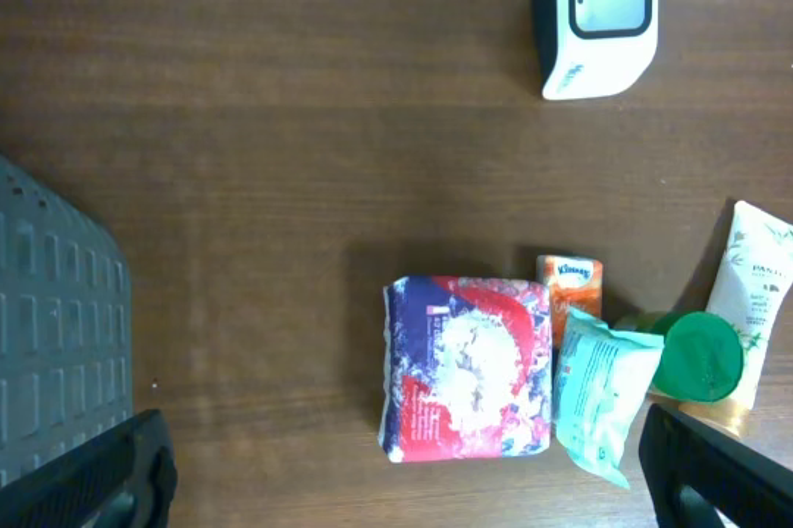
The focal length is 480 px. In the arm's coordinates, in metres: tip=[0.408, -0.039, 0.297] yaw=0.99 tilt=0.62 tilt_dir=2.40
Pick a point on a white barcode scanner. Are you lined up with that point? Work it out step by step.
White barcode scanner: pixel (595, 34)
Where the gripper would land if lowered straight down: (366, 361)
Gap right in the image ~ 0.178 m
Gap up in the image ~ 0.266 m
Image right, in the arm's axes = (cos(yaw), sin(yaw)) = (cos(0.99), sin(0.99)) = (0.549, 0.836)
Image up, in the arm's axes = (-sin(yaw), cos(yaw)) = (-0.836, 0.549)
Move = gap right * image right + gap up * image up = 0.178 * (0.549, 0.836) + 0.266 * (-0.836, 0.549) = (-0.125, 0.295) m
New position = tip + move = (0.408, -0.039) + (-0.125, 0.295) = (0.283, 0.256) m
Distance to move = sqrt((-0.125)**2 + 0.295**2) = 0.320 m
Lined up (within 0.02 m)? 0.320 >= 0.02, so no
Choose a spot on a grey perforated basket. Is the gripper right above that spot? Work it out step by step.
Grey perforated basket: pixel (34, 292)
Where the gripper would land if lowered straight down: (366, 361)
Gap right in the image ~ -0.174 m
Gap up in the image ~ 0.040 m
Image right, in the arm's axes = (cos(yaw), sin(yaw)) = (cos(0.99), sin(0.99)) = (0.549, 0.836)
Image up, in the arm's axes = (-sin(yaw), cos(yaw)) = (-0.836, 0.549)
Move = gap right * image right + gap up * image up = -0.174 * (0.549, 0.836) + 0.040 * (-0.836, 0.549) = (-0.129, -0.124) m
New position = tip + move = (0.408, -0.039) + (-0.129, -0.124) = (0.279, -0.163) m
Distance to move = sqrt((-0.129)**2 + (-0.124)**2) = 0.179 m
Lined up (within 0.02 m)? 0.179 >= 0.02, so no
